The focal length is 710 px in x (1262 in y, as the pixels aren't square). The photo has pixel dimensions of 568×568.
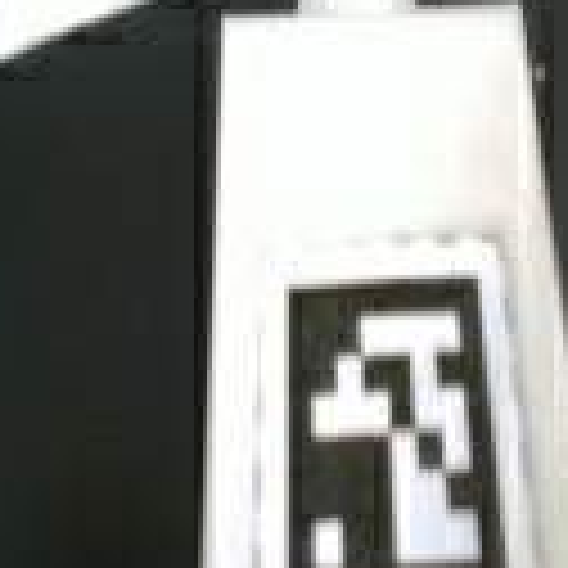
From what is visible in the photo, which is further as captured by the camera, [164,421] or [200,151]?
[200,151]

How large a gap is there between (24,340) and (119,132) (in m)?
0.041

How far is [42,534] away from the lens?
0.165 meters

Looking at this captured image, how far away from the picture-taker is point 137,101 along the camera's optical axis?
20.3 centimetres

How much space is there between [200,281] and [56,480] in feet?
0.143

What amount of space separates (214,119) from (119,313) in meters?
0.042

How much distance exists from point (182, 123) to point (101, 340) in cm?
4.2

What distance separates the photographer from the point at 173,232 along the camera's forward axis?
19.0 cm

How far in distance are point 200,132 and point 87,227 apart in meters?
0.033

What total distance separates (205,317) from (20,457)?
4.6cm

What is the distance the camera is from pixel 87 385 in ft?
0.580

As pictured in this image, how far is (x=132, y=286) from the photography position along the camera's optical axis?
7.30 inches

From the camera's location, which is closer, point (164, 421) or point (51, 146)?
point (164, 421)

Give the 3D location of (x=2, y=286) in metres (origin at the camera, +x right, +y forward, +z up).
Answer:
(-0.069, 0.184, 0.000)

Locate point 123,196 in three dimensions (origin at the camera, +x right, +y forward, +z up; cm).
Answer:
(-4.2, 19.4, 1.3)

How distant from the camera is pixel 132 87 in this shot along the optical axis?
20.4cm

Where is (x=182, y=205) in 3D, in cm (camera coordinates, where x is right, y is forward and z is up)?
(-2.7, 19.3, 1.2)

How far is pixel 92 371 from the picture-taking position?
0.178m

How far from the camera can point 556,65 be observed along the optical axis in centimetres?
21.4

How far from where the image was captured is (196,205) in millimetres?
193
